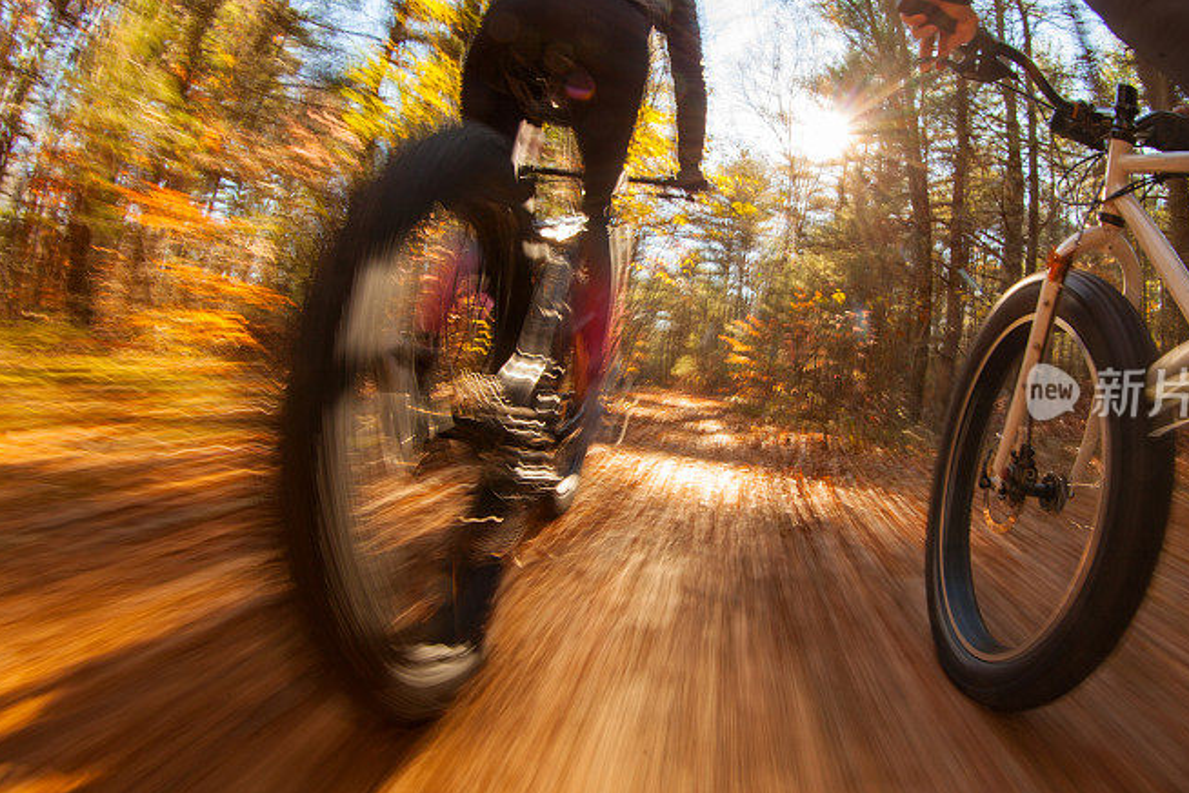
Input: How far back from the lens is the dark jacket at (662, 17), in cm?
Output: 152
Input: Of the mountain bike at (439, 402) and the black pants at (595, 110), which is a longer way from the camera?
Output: black pants
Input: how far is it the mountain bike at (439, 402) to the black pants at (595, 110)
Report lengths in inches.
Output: 28
